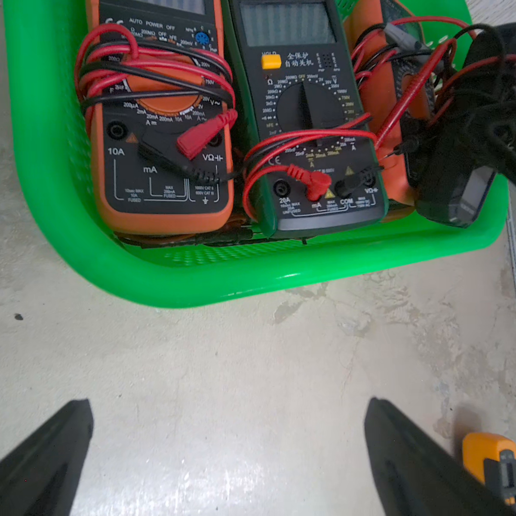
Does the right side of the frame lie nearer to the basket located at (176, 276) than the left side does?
No.
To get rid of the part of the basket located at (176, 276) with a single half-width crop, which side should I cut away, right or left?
Left.
